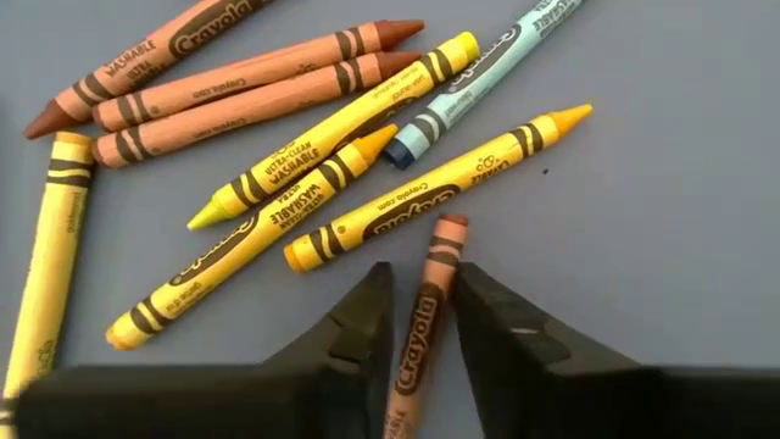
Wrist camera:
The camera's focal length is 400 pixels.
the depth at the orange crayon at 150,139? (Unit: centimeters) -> 10.3 centimeters
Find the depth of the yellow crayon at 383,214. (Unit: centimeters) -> 10.4 centimeters
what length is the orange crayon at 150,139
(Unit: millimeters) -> 90 millimeters
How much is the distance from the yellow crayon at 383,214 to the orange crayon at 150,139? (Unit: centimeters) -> 6.4 centimeters
